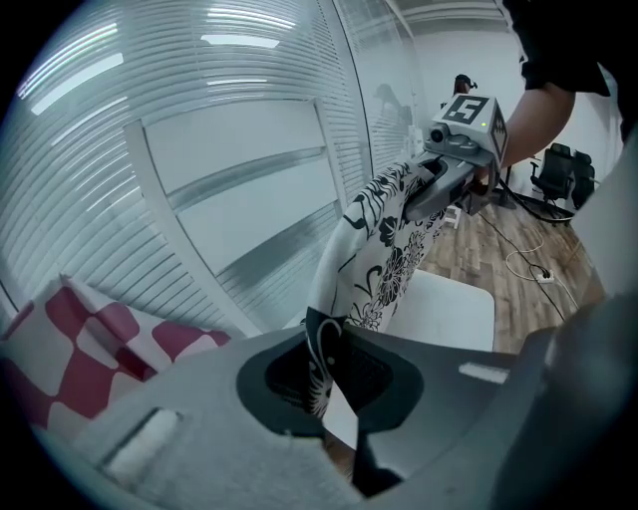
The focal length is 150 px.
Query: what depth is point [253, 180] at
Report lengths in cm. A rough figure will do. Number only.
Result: 21
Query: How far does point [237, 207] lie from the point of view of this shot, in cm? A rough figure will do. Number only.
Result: 20
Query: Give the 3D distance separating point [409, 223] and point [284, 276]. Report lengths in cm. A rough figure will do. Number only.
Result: 36
